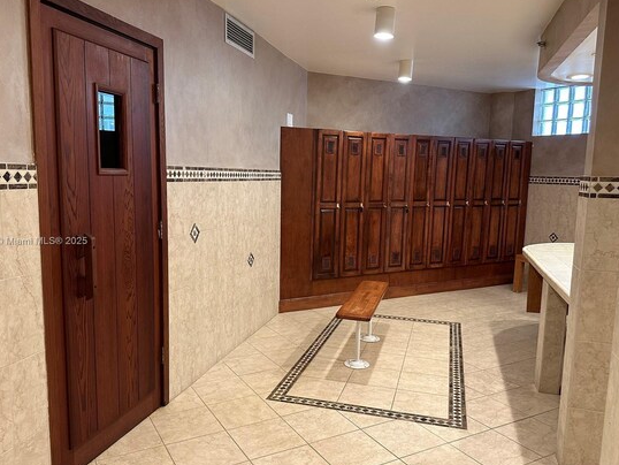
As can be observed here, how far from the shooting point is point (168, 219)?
9.36 ft

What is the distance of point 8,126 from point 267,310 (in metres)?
3.13

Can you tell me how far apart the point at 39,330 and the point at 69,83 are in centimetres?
107

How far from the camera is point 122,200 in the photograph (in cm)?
247

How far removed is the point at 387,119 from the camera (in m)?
6.17

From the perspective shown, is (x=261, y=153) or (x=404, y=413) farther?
(x=261, y=153)

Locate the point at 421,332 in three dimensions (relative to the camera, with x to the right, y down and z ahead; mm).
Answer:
(1051, 933, 4403)

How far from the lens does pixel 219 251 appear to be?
3.50 m

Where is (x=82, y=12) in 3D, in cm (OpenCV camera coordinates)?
(-101, -98, 211)

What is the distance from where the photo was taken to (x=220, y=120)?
3.42m

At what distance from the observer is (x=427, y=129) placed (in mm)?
6463

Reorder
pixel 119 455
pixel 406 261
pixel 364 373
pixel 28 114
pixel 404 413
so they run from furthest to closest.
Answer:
1. pixel 406 261
2. pixel 364 373
3. pixel 404 413
4. pixel 119 455
5. pixel 28 114

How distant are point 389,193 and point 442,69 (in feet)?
4.99

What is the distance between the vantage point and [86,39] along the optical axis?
7.11ft

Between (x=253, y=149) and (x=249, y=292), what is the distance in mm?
1243

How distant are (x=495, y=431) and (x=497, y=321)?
227cm

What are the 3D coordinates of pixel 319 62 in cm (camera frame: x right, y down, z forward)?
(11, -183, 514)

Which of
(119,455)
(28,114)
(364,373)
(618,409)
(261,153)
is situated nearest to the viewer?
(618,409)

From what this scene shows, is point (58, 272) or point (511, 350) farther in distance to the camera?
point (511, 350)

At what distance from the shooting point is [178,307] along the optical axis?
3.01 meters

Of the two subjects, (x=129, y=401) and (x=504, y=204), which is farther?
(x=504, y=204)

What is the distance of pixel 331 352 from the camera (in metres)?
3.83

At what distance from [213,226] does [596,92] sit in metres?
2.43
